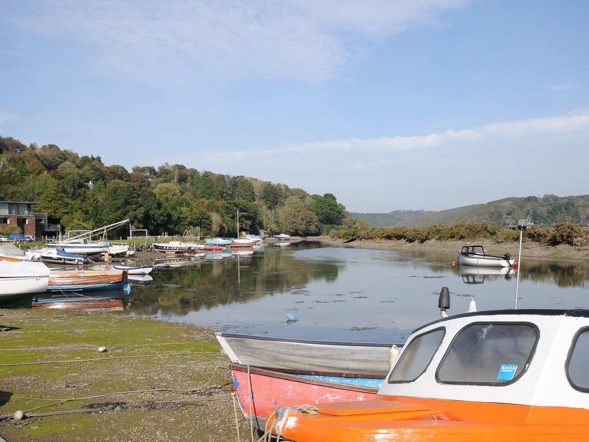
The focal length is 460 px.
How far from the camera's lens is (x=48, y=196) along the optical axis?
261 ft

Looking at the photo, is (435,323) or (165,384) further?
(165,384)

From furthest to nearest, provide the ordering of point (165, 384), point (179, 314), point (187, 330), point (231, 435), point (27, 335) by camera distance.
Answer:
1. point (179, 314)
2. point (187, 330)
3. point (27, 335)
4. point (165, 384)
5. point (231, 435)

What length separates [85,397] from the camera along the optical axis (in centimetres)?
935

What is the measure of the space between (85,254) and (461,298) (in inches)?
1522

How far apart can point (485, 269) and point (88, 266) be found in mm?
38622

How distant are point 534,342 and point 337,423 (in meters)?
1.91

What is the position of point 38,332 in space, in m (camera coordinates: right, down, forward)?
(-8.88, 3.89, 15.87)

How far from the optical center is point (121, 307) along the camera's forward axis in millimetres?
25641

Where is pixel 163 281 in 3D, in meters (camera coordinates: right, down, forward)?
(-10.85, 5.00, 37.75)

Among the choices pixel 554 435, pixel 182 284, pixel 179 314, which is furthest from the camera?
pixel 182 284

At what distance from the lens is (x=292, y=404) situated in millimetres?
7281

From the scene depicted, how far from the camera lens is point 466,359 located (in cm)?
449

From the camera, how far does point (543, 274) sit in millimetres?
40812

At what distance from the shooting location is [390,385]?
5.30 meters

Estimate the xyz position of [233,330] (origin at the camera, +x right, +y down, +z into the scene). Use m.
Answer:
(-2.62, 4.66, 19.45)

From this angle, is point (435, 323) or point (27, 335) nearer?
point (435, 323)

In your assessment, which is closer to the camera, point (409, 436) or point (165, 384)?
point (409, 436)

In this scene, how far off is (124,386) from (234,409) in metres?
3.59

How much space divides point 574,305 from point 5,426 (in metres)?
26.0

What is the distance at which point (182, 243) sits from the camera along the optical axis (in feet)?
235

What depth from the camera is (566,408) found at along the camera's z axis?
12.2 feet

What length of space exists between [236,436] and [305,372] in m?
1.67
